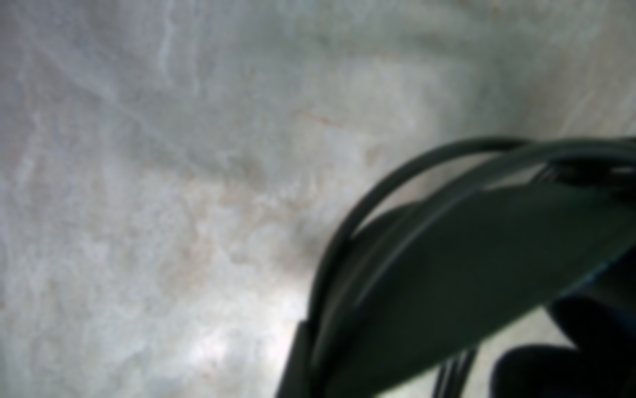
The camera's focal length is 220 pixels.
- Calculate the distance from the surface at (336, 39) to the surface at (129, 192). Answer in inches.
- roughly 6.1 in
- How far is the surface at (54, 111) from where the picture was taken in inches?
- roughly 4.7 in
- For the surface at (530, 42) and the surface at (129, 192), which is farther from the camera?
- the surface at (530, 42)
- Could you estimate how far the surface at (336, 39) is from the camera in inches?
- roughly 5.6 in
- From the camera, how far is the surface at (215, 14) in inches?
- roughly 5.0 in
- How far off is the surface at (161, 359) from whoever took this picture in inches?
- roughly 5.9 in
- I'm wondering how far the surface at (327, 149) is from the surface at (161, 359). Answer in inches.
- roughly 6.8 in
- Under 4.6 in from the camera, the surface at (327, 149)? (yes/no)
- no
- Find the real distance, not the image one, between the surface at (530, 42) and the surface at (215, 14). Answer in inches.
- roughly 8.9 in
